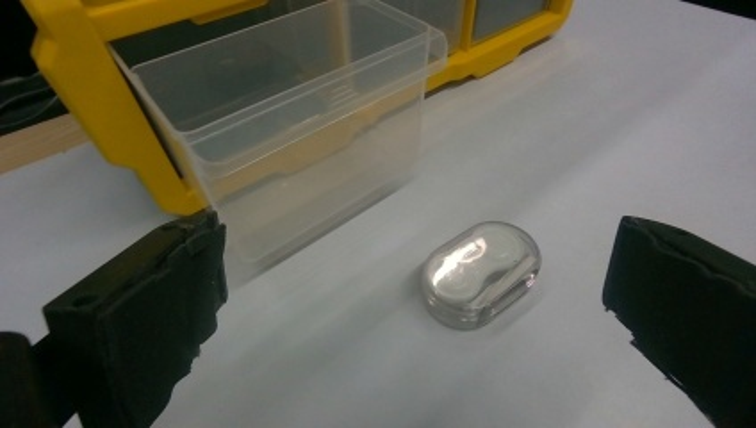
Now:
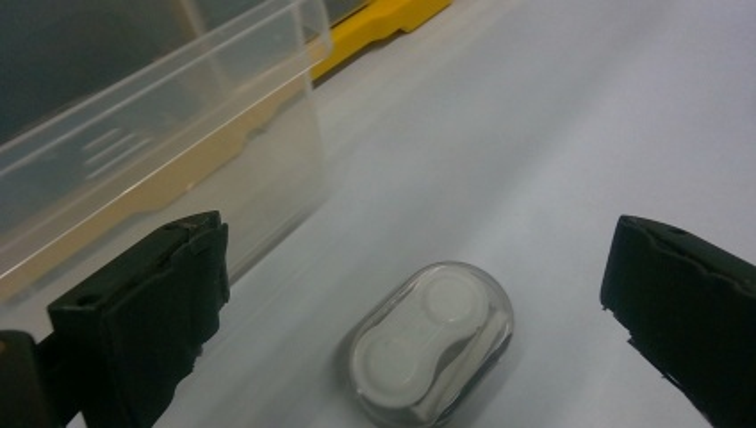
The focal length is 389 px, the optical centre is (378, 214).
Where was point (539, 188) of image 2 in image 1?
[569, 192]
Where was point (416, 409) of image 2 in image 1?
[469, 304]
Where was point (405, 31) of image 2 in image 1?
[475, 76]
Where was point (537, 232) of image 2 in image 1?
[565, 221]
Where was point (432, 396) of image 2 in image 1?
[479, 298]
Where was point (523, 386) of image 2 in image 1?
[544, 314]
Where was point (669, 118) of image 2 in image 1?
[681, 156]
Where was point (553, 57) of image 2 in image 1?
[591, 105]
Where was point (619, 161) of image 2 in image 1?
[635, 181]
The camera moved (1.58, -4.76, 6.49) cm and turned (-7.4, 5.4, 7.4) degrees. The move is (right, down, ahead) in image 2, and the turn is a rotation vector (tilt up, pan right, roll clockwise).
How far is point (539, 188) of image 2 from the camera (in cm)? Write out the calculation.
Same point in image 1: (569, 192)
Lens distortion: small
With the camera's turn undone = (569, 192) rotated by (7.4, -5.4, -7.4) degrees = (521, 121)
Disparity in y = 121 − 188 = -67 px
Pixels from centre = 121 − 214 = -93 px
Depth = (focal length × move down − pixels from centre × move ahead) / disparity = (389 × (-4.76) − (-93) × 6.49) / (-67) = (-1851.64 − (-603.57)) / (-67) = -1248.07 / (-67) = 18.6 cm
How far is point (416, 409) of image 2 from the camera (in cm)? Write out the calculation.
Same point in image 1: (469, 304)
Lens distortion: small
With the camera's turn undone = (469, 304) rotated by (7.4, -5.4, -7.4) degrees = (437, 242)
Disparity in y = 242 − 409 = -167 px
Pixels from centre = 242 − 214 = 28 px
Depth = (focal length × move down − pixels from centre × move ahead) / disparity = (389 × (-4.76) − 28 × 6.49) / (-167) = (-1851.64 − 181.72) / (-167) = -2033.36 / (-167) = 12.2 cm
